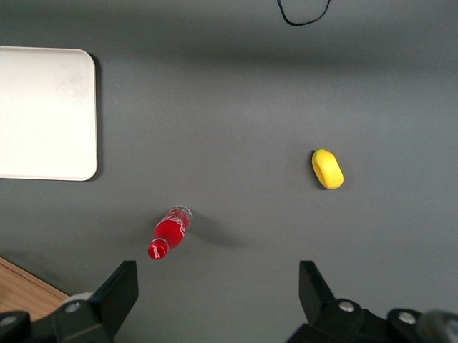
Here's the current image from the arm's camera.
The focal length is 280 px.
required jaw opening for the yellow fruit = 4.9 cm
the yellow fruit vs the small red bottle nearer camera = the small red bottle
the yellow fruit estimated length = 8.4 cm
